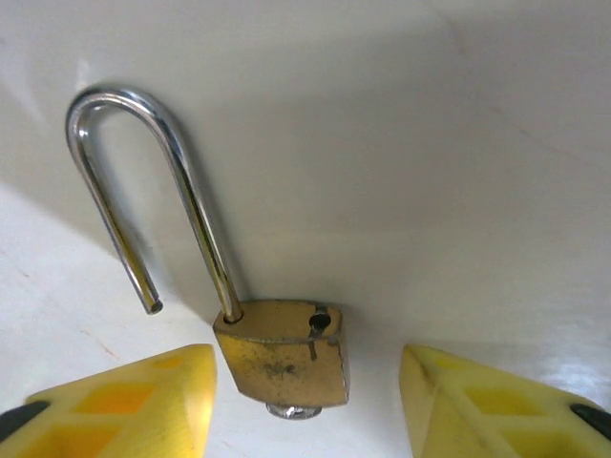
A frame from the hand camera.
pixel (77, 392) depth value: 6.7 centimetres
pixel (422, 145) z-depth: 6.2 centimetres
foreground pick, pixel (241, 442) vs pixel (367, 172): pixel (367, 172)
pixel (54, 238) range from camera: 9.1 centimetres
